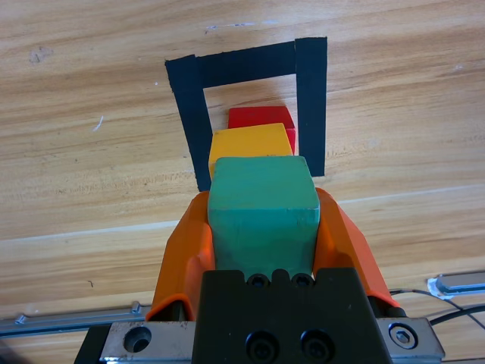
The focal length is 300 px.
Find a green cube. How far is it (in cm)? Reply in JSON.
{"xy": [263, 205], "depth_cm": 10.9}
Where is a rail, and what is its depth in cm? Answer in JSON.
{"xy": [67, 319], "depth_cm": 33.0}
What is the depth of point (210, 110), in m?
0.21
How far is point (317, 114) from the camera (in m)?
0.21
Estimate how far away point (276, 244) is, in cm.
11.6
